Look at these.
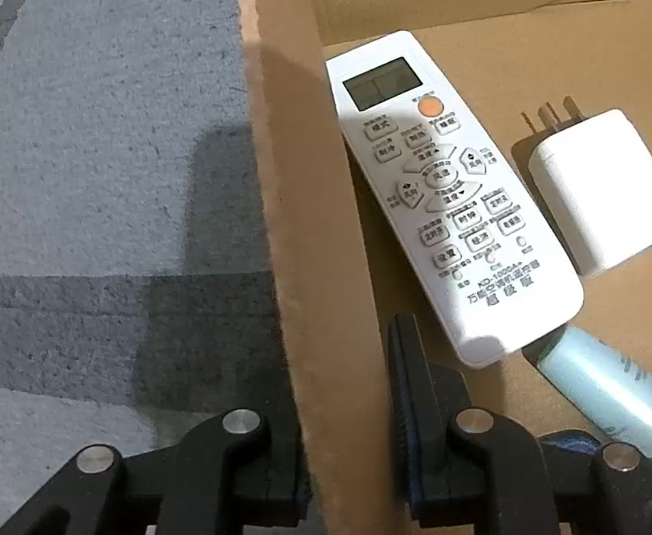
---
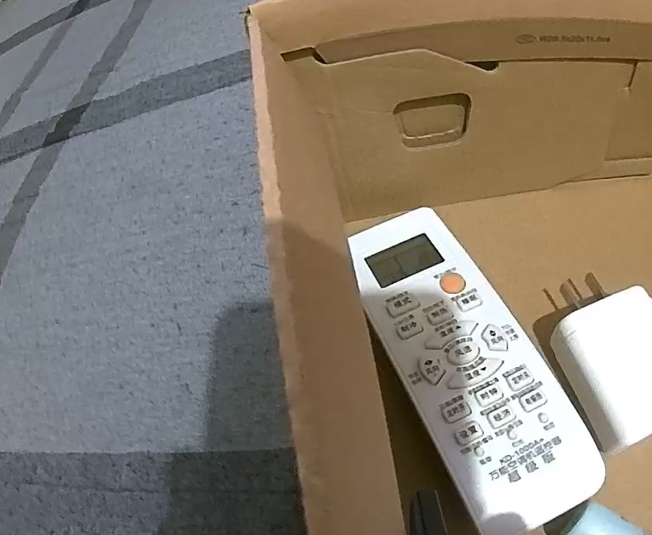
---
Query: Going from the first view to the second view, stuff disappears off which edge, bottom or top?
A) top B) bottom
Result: B)
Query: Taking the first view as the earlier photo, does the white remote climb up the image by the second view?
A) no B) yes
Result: A)
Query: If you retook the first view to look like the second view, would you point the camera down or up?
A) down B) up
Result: B)
